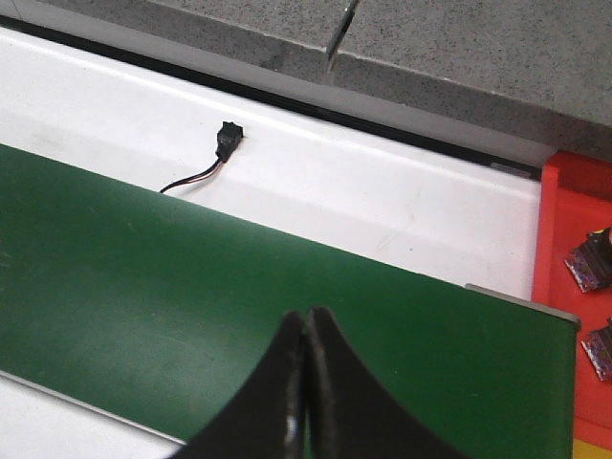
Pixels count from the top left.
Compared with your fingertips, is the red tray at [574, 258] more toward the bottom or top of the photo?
top
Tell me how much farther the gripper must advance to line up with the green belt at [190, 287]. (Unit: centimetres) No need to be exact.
approximately 18 centimetres
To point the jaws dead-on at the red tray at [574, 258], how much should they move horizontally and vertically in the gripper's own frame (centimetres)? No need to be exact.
right: 22 centimetres, down: 10 centimetres
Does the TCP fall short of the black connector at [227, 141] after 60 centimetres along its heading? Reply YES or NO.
NO
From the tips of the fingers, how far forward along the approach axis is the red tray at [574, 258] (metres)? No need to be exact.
approximately 0.26 metres
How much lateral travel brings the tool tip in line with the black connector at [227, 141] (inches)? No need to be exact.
left: 3 inches
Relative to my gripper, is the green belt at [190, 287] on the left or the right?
left
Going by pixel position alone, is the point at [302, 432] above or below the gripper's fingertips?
below
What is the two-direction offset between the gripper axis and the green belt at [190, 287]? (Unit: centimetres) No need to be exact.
left: 8 centimetres, down: 8 centimetres
